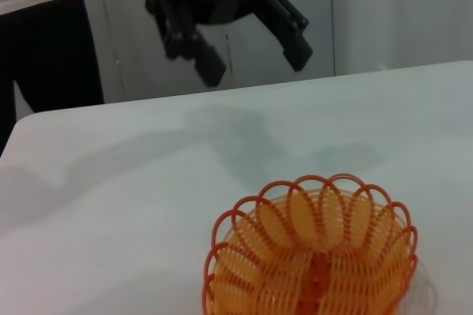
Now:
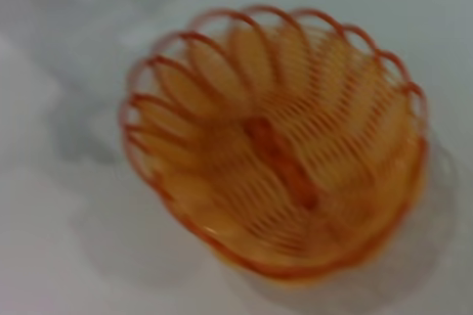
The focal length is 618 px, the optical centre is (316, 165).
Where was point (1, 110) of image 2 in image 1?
[134, 266]
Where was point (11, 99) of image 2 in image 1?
[145, 258]
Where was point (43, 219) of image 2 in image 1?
out of view
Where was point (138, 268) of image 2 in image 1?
out of view
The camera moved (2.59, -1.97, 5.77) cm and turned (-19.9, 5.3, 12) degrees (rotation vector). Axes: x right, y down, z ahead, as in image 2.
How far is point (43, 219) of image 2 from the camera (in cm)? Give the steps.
Match in image 1: out of view, so can't triangulate
Estimated depth ~ 35.5 cm
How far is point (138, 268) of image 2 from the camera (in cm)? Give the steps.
Match in image 1: out of view, so can't triangulate
Estimated depth ~ 32.5 cm
